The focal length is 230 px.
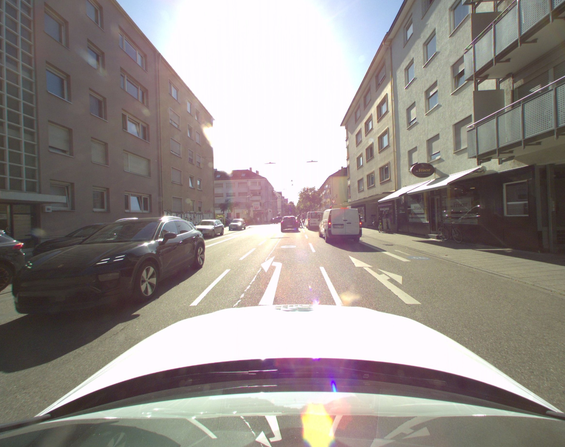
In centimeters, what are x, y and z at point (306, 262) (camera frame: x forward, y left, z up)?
(745, -78, -122)

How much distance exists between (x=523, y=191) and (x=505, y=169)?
1.01 meters

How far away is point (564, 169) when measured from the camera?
27.4ft

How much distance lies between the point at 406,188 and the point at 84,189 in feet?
61.2

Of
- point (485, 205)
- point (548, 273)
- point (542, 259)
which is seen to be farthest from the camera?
point (485, 205)

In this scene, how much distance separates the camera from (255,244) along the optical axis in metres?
13.2

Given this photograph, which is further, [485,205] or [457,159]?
[457,159]

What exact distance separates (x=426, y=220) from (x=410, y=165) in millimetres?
4039

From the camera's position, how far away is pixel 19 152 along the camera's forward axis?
10.1 metres

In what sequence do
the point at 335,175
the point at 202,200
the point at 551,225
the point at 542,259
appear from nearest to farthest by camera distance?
1. the point at 542,259
2. the point at 551,225
3. the point at 202,200
4. the point at 335,175

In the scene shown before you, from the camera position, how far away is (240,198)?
66.2 metres

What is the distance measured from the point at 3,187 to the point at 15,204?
74 centimetres

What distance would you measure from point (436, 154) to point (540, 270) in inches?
368

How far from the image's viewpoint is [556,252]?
6919 mm

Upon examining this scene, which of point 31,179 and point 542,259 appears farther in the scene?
point 31,179

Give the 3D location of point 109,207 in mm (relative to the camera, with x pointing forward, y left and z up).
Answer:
(14747, 10654, 992)

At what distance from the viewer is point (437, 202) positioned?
13.0 m

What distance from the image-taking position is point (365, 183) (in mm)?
25037

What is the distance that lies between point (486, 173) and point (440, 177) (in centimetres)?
265

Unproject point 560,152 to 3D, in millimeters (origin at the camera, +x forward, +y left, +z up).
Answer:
(6399, -8024, 2011)

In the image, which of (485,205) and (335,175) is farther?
(335,175)

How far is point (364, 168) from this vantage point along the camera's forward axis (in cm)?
2495

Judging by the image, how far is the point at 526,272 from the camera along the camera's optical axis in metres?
5.41
